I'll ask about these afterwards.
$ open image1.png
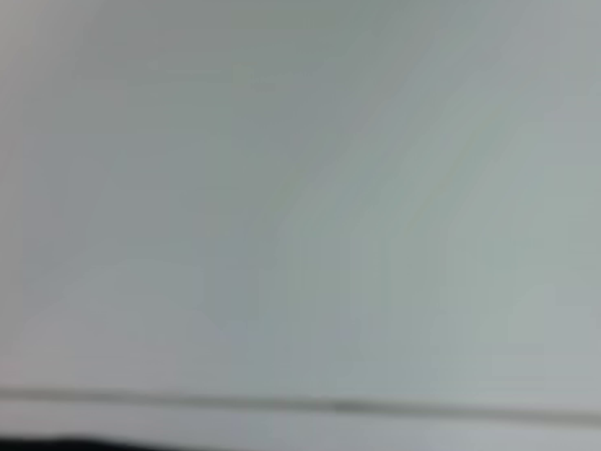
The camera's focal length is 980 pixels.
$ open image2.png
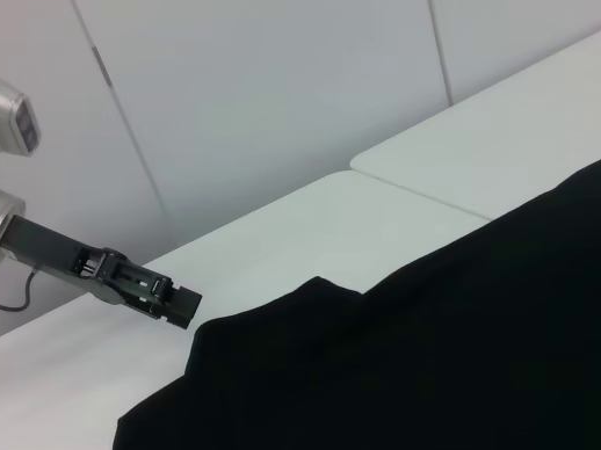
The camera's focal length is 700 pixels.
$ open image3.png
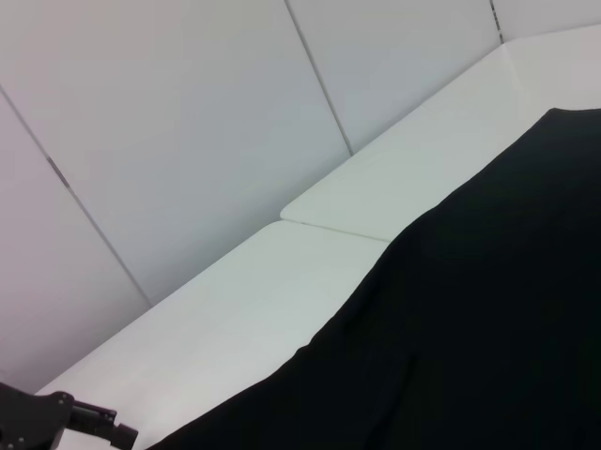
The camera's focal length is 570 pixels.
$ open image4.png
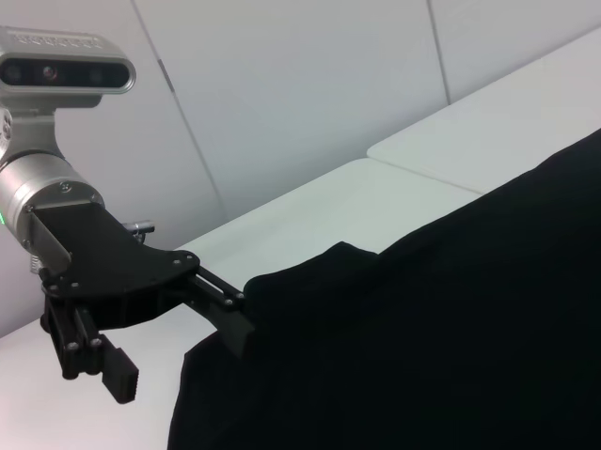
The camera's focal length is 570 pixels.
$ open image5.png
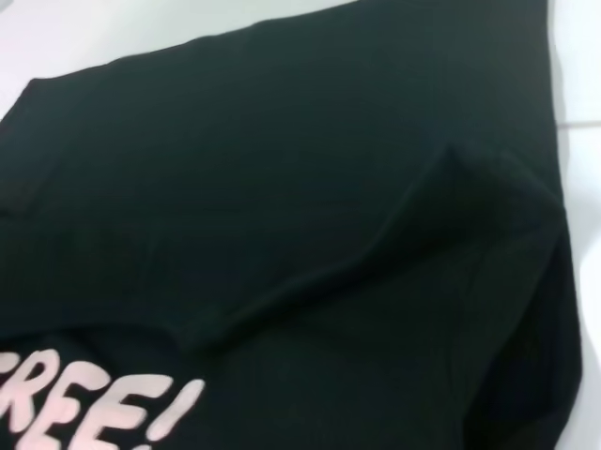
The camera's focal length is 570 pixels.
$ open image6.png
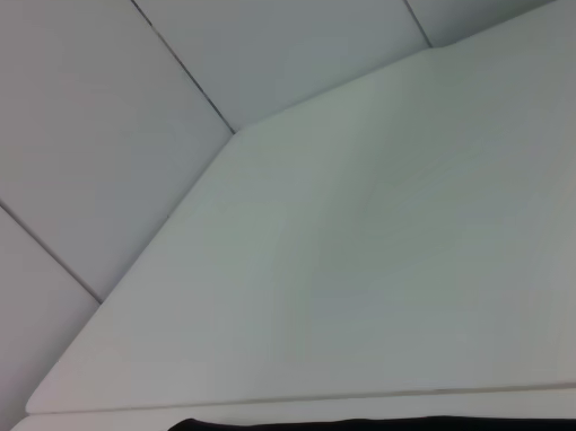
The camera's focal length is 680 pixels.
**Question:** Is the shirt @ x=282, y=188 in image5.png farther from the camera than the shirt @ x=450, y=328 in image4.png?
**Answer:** no

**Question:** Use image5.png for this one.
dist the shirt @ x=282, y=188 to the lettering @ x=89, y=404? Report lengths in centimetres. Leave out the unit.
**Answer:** 17.0

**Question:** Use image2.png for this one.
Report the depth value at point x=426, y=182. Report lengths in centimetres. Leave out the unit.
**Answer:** 73.0

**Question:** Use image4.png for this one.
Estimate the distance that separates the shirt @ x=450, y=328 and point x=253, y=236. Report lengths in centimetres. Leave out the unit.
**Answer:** 33.5

